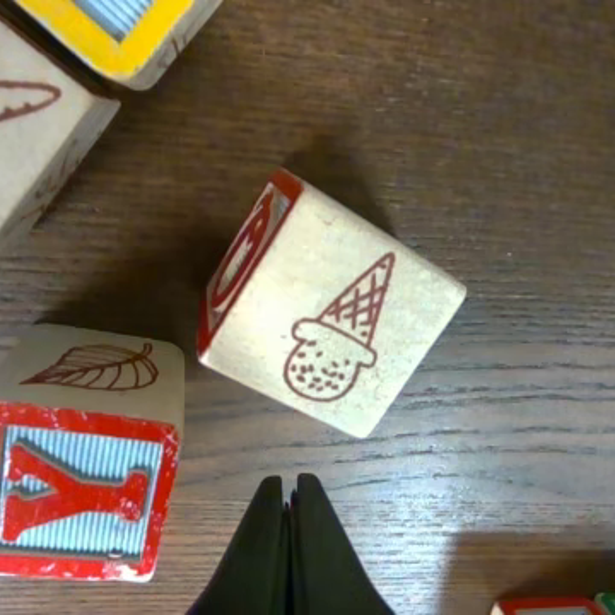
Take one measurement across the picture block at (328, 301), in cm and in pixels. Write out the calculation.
Real size ≈ 2.9 cm
Edges: (270, 395), (374, 228)
Size in pixels = √((374 - 270)² + (395 - 228)²) = 197 px
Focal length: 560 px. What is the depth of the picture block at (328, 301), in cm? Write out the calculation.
Distance = focal length × real size / size in pixels = 560 × 2.9 / 197 = 8.2 cm
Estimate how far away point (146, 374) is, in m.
0.094
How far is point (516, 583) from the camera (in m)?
0.149
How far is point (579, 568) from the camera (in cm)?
15.1
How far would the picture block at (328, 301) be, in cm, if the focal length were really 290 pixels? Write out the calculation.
Distance = focal length × real size / size in pixels = 290 × 2.9 / 197 = 4.3 cm
